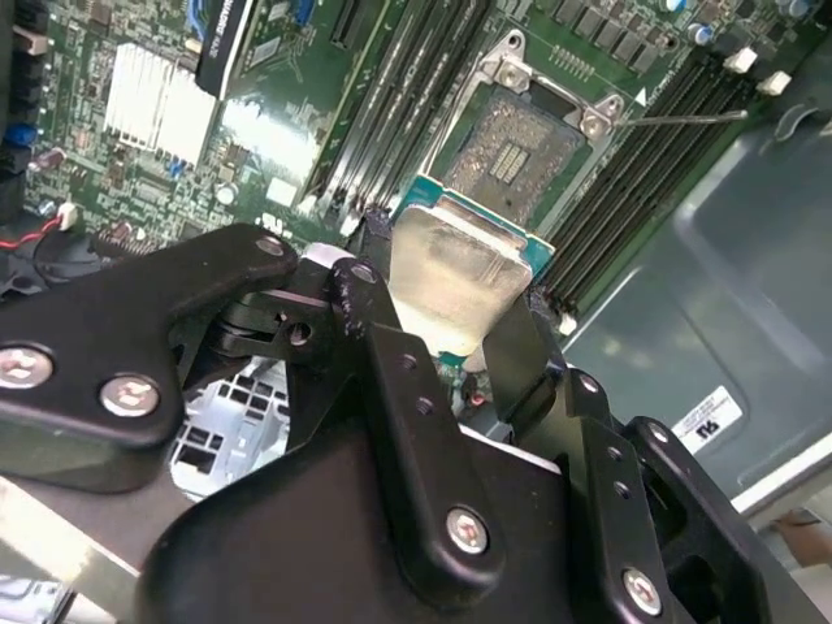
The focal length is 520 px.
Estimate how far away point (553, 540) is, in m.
0.076
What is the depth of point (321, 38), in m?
0.226
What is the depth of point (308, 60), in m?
0.231
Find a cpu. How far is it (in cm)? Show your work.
Pixel: (454, 277)
Endpoints: (391, 242), (507, 307)
Apparent size = √((507 - 391)² + (307 - 242)²) = 133 px
Actual size ≈ 4.0 cm
Distance from the camera = focal length × actual size / apparent size = 520 × 4.0 / 133 = 15.6 cm
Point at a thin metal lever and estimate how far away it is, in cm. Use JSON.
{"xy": [688, 120], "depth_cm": 23.6}
